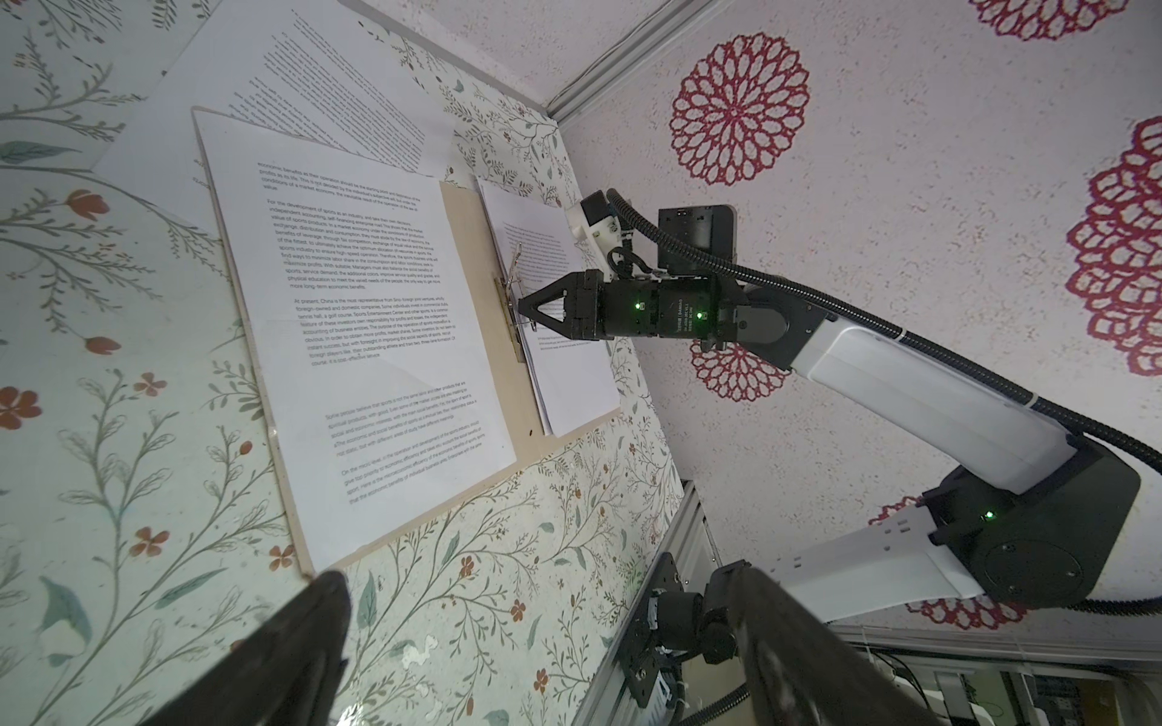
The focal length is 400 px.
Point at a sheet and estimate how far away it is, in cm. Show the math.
Location: (385, 414)
Edges: (320, 144), (410, 520)
Span in the image = √((410 - 320)² + (520 - 144)²) = 387 px
Actual span ≈ 30.2 cm
Distance = focal length × actual span / span in the image = 400 × 30.2 / 387 = 31.2 cm
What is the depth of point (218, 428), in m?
0.237
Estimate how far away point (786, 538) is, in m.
0.754
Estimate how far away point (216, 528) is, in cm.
22.4
